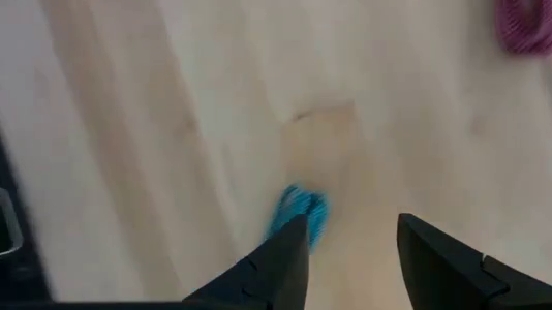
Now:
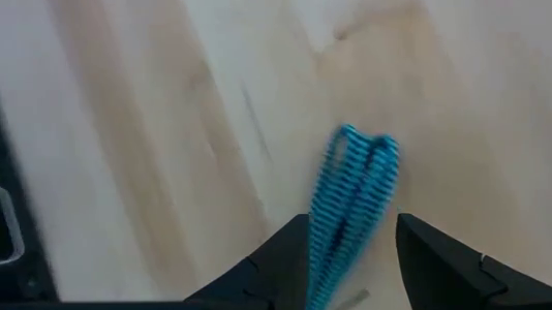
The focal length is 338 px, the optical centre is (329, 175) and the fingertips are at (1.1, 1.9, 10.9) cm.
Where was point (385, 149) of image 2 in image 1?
[320, 204]
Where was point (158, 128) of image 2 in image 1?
[150, 159]
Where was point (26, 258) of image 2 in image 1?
[22, 249]
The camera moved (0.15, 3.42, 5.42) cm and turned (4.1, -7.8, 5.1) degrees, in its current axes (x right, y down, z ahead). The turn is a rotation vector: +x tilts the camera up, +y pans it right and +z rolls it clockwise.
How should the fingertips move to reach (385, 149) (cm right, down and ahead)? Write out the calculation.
Same point in image 1: (320, 204)
Lens distortion: small
Without the rotation = (320, 204) rotated by (-4.1, 7.8, -5.1) degrees = (370, 227)
Shift in y = 227 - 149 = 78 px
Pixels from centre = 227 - 175 = 52 px
Depth = (focal length * move down - pixels from centre * move ahead) / shift = (338 * 3.42 - 52 * 5.42) / 78 = (1155.96 - 281.84) / 78 = 874.12 / 78 = 11.2 cm
Right of the camera = (x - centre x) * depth / focal length = (385 - 329) * 11.2 / 338 = 1.9 cm
Down from the camera = (y - centre y) * depth / focal length = (149 - 175) * 11.2 / 338 = -0.9 cm
From the fingertips = (right, down, depth) - fingertips = (1.9, -0.9, 11.2) - (1.1, 1.9, 10.9) = (0.8, -2.8, 0.3) cm
Is that point where the fingertips would close? no
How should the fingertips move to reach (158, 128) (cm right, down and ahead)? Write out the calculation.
Same point in image 1: (150, 159)
Lens distortion: small
Without the rotation = (150, 159) rotated by (-4.1, 7.8, -5.1) degrees = (206, 197)
Shift in y = 197 - 128 = 69 px
Pixels from centre = 197 - 175 = 22 px
Depth = (focal length * move down - pixels from centre * move ahead) / shift = (338 * 3.42 - 22 * 5.42) / 69 = (1155.96 - 119.24) / 69 = 1036.72 / 69 = 15.0 cm
Right of the camera = (x - centre x) * depth / focal length = (158 - 329) * 15.0 / 338 = -7.6 cm
Down from the camera = (y - centre y) * depth / focal length = (128 - 175) * 15.0 / 338 = -2.1 cm
From the fingertips = (right, down, depth) - fingertips = (-7.6, -2.1, 15.0) - (1.1, 1.9, 10.9) = (-8.7, -4.0, 4.1) cm
Is that point where the fingertips would close? no
